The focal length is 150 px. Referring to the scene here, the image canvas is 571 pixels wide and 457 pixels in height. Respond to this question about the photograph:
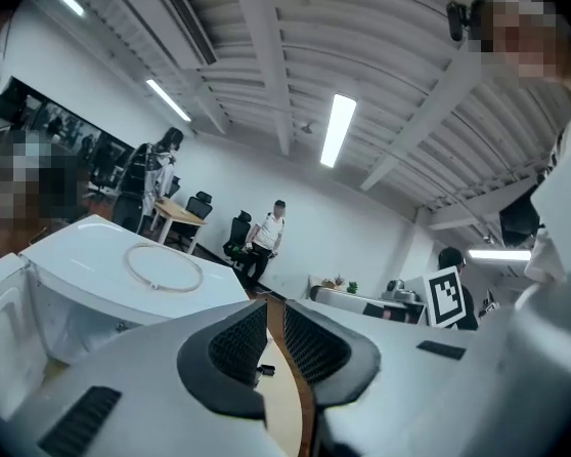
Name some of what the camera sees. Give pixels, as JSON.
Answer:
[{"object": "ring", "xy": [161, 287]}]

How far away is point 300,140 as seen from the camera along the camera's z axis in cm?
282.6

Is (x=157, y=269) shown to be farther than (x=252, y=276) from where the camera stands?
No

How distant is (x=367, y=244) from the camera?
8.948 feet

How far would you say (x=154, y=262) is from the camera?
0.854 ft

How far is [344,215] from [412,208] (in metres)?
1.540

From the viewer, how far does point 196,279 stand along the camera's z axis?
12.34 inches

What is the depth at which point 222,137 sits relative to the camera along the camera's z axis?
3.132m

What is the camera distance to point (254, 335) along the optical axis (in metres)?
0.089

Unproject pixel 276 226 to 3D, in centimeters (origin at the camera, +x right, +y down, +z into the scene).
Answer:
(-13.7, -2.4, 244.8)

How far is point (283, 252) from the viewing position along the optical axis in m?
2.831

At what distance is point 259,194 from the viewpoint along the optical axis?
2953mm

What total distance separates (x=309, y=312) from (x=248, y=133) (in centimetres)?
379.6

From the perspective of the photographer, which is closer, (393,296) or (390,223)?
(393,296)

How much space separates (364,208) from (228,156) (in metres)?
3.024

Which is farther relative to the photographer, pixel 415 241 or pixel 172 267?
pixel 415 241

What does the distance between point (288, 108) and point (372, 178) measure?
1.792 m

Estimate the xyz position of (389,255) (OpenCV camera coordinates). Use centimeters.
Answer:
(200.4, 52.5, 267.5)
